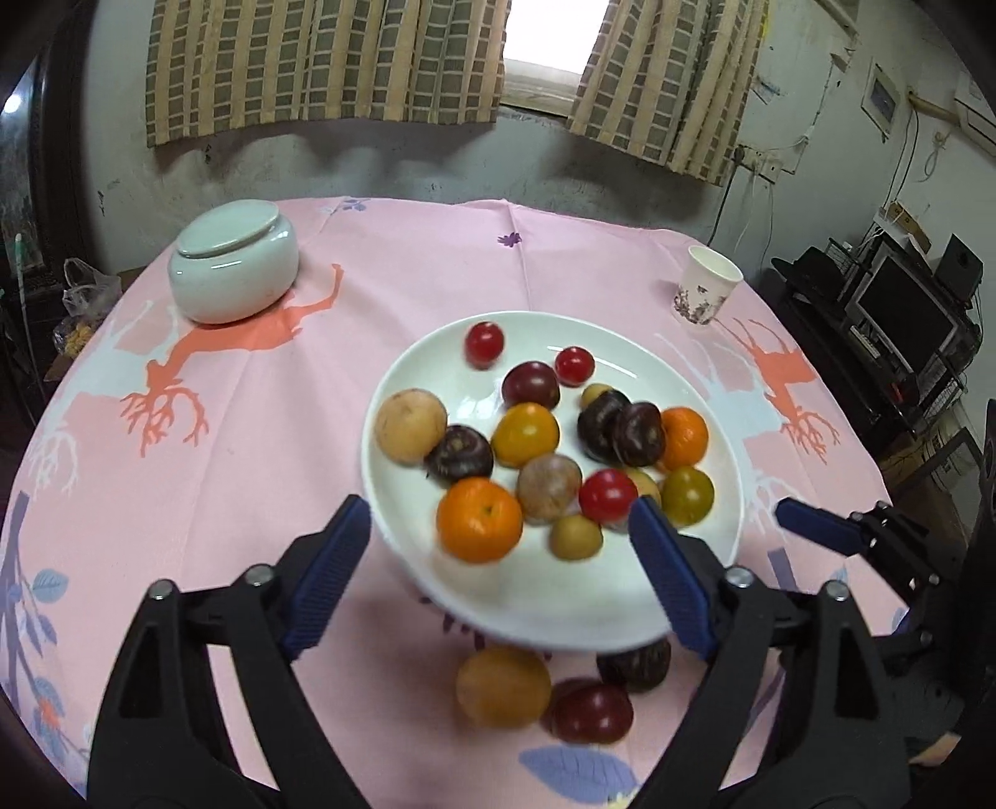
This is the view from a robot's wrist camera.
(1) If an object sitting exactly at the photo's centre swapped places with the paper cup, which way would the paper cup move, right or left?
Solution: Left
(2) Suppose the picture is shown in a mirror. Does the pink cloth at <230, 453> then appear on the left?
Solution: No
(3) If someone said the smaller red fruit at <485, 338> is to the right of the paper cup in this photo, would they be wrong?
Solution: Yes
